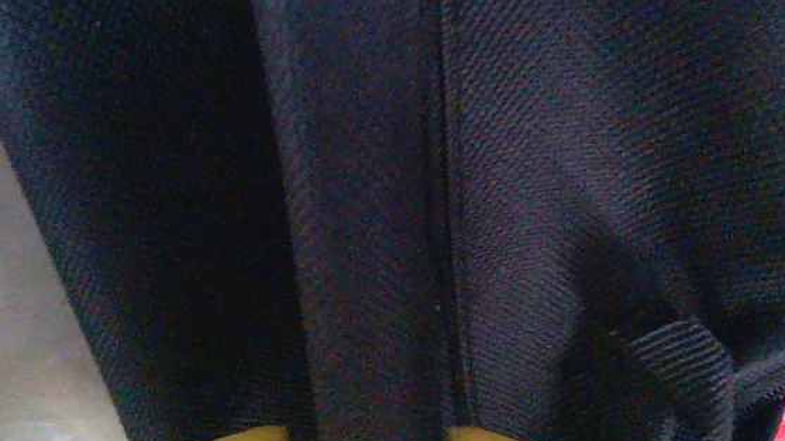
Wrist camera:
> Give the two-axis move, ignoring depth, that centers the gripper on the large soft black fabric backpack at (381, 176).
Move 0.002 meters to the right and 0.046 meters up to align with the large soft black fabric backpack.
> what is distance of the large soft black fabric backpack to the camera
About 0.069 meters from the camera.
